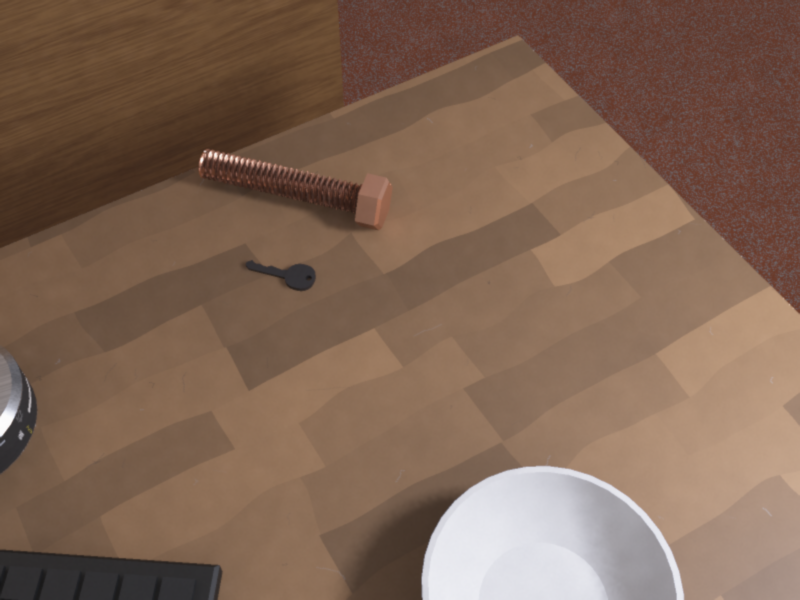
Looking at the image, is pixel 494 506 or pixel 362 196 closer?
pixel 494 506

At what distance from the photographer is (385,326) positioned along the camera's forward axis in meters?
0.566

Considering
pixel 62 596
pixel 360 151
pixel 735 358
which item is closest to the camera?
pixel 62 596

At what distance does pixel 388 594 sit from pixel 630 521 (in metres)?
0.126

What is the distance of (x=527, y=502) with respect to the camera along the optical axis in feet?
1.587

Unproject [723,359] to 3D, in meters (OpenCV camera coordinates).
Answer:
(0.189, 0.035, 0.554)

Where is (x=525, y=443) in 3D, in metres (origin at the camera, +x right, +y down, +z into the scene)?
(0.069, 0.079, 0.522)

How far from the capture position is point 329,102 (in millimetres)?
1144

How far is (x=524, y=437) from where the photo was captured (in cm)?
52.4

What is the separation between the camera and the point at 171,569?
467mm

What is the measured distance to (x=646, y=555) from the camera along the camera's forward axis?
0.462 meters

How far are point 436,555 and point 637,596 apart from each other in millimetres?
101

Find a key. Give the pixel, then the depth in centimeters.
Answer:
(290, 275), 58.3 centimeters

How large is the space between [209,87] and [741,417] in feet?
2.301

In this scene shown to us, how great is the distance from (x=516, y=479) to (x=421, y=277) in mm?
158

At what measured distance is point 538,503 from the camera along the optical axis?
1.588ft

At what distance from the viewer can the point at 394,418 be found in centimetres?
53.1

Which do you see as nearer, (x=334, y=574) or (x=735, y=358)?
(x=334, y=574)
